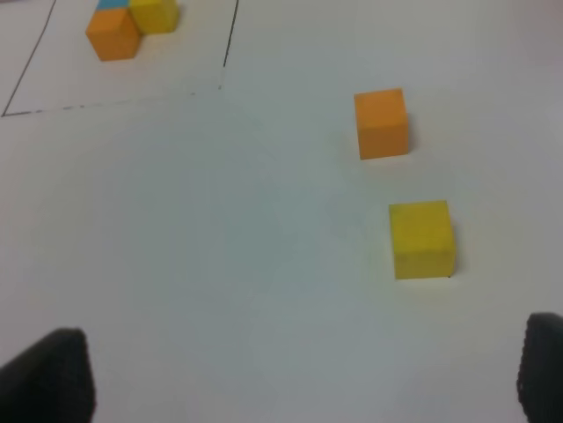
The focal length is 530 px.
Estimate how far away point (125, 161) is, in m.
0.52
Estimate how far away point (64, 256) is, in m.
0.46
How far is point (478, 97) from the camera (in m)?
0.48
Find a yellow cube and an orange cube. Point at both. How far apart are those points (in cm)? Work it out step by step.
Yellow cube: at (423, 239), depth ~ 36.0 cm
Orange cube: at (382, 122), depth ~ 43.0 cm
Offset in the image plane ~ 9.2 cm
Depth offset = 43.0 - 36.0 = 7.0 cm
Distance = sqrt(offset in the image plane**2 + depth offset**2) = sqrt(9.2**2 + 7.0**2) = 11.6 cm
